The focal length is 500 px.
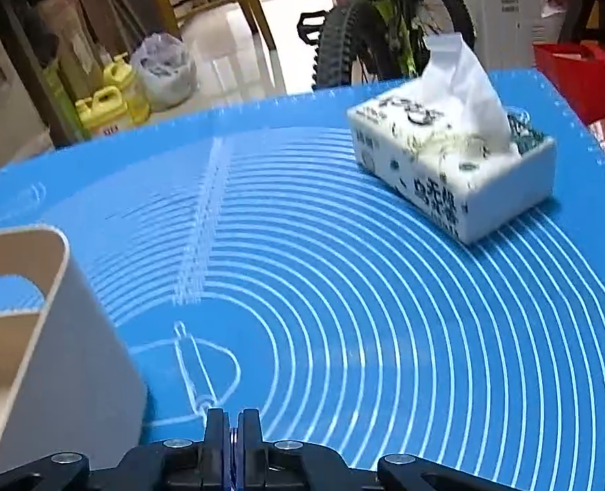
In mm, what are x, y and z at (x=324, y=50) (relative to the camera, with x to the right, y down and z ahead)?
(32, -240, 599)

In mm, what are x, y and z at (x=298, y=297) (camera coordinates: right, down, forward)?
(-2, 33, 324)

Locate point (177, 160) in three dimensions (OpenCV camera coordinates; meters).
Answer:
(-0.120, -0.084, 0.486)

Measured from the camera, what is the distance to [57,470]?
0.076m

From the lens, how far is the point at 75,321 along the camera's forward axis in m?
0.206

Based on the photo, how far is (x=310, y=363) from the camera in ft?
0.937

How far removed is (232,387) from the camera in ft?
0.929

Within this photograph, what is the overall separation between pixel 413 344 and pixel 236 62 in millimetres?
1874

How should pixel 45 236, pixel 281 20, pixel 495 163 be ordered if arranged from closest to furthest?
pixel 45 236, pixel 495 163, pixel 281 20

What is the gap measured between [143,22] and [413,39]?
1355 mm

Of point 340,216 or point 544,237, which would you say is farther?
point 340,216

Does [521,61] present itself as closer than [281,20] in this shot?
Yes

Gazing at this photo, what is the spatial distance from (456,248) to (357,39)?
406 millimetres

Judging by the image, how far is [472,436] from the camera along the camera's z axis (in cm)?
23.2

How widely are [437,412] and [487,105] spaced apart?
182 millimetres

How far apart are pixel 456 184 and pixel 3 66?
43.48 inches

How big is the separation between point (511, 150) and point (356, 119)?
12.1 cm

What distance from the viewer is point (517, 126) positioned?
1.055 ft

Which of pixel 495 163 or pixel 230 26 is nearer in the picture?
pixel 495 163

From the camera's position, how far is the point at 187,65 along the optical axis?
5.530 ft

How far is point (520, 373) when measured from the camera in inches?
9.90

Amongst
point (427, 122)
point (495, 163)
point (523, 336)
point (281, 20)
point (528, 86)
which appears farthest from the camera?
point (281, 20)

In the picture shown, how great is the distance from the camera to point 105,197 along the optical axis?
1.539ft
